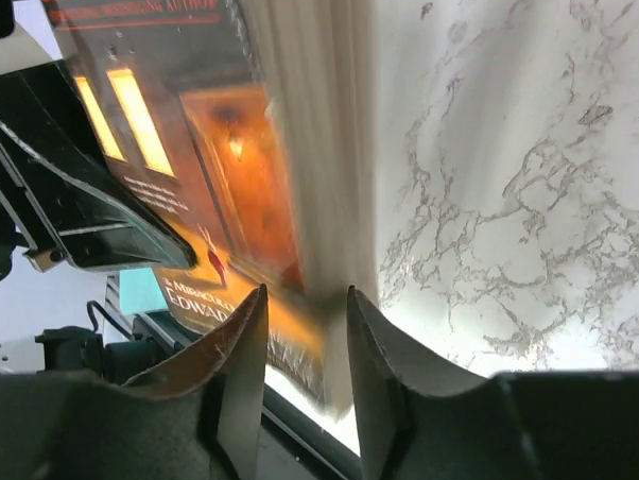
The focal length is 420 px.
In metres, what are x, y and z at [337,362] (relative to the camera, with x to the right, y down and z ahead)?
(0.007, 0.047, 0.158)

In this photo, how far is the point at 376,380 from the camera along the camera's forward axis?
89 mm

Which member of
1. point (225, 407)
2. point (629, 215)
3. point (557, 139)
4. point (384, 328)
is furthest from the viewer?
point (557, 139)

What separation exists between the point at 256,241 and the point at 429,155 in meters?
0.152

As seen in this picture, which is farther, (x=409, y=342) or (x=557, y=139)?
(x=557, y=139)

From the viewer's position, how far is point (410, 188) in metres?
0.264

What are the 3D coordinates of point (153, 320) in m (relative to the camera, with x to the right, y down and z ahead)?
(-0.244, 0.118, 0.604)

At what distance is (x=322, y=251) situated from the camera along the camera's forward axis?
13.1 cm

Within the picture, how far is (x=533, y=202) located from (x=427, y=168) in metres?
0.068

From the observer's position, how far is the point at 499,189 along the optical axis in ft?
0.722

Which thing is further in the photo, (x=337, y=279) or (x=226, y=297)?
(x=226, y=297)

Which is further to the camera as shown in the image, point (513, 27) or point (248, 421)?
point (513, 27)

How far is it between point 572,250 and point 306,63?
0.518ft

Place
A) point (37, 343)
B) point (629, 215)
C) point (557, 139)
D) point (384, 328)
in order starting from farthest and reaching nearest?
1. point (37, 343)
2. point (557, 139)
3. point (629, 215)
4. point (384, 328)

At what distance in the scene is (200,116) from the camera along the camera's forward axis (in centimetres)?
12.3

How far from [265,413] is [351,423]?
0.118m

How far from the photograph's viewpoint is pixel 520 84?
0.700 feet

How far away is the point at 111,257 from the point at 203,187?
10.4cm

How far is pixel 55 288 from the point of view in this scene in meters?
0.764

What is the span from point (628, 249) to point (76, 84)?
0.775 ft

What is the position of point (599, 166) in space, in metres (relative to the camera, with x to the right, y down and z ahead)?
(0.125, -0.033, 0.185)

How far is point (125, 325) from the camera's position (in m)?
0.714

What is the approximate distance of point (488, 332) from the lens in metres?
0.221
